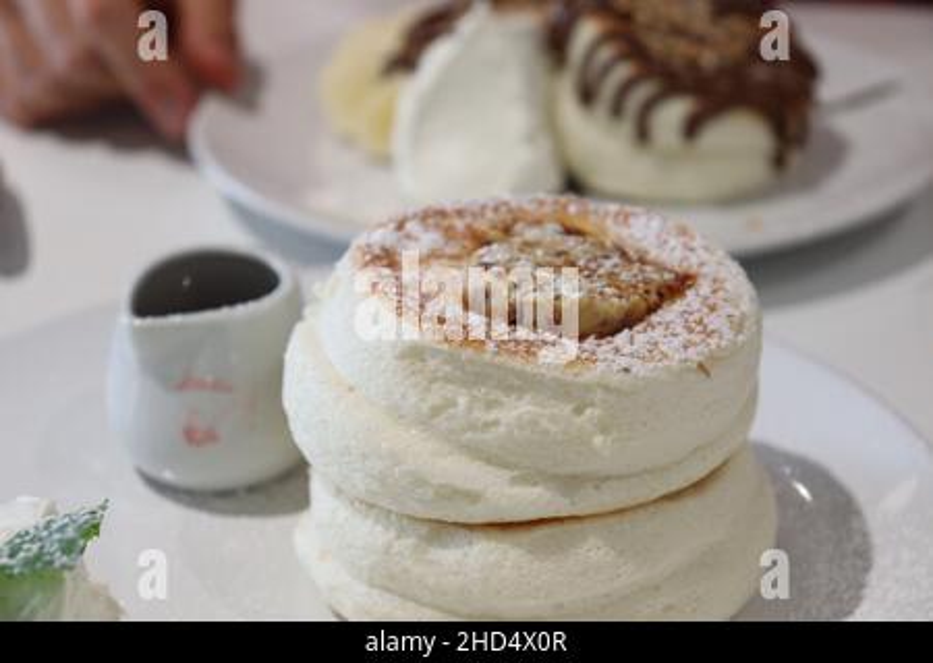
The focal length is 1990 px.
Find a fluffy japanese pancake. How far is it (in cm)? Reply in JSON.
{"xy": [525, 380], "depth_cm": 42.0}
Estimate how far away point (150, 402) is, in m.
0.494
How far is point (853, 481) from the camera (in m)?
0.484
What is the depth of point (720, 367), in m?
0.432
